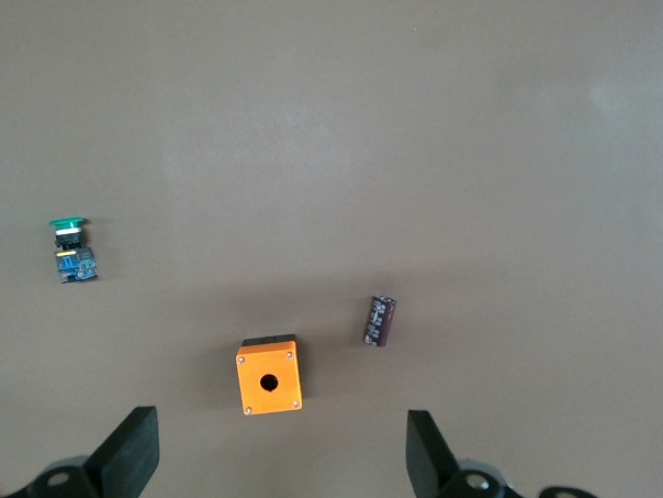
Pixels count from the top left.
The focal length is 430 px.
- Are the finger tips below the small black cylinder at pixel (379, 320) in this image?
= yes
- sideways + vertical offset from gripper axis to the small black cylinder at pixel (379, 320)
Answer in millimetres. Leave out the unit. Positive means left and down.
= -98, 55
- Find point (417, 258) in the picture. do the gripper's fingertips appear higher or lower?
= lower
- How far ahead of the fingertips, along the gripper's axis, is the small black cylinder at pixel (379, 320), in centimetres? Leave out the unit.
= 37.9
